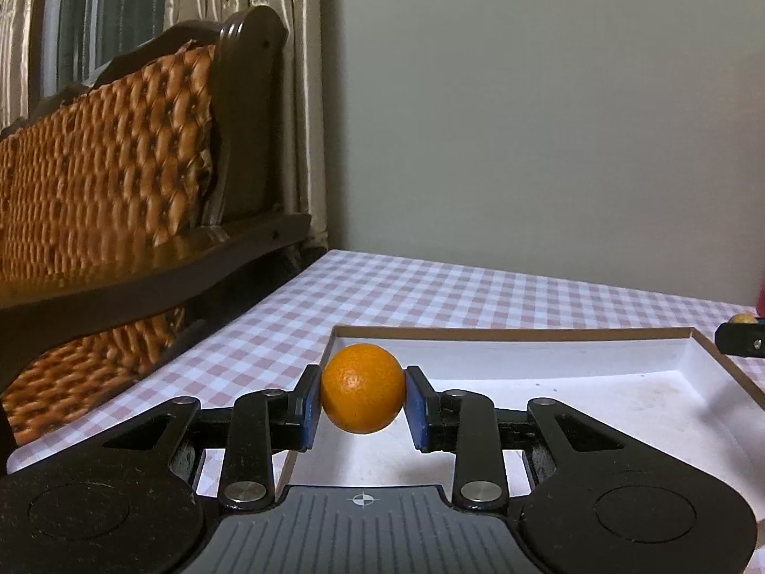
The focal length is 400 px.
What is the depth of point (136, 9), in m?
0.938
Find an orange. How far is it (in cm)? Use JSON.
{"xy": [362, 389], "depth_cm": 13.3}
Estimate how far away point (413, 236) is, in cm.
64.5
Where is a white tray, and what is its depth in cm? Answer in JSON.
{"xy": [664, 386], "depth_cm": 27.1}
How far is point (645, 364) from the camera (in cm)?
28.9
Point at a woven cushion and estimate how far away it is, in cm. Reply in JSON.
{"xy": [111, 174], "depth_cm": 59.1}
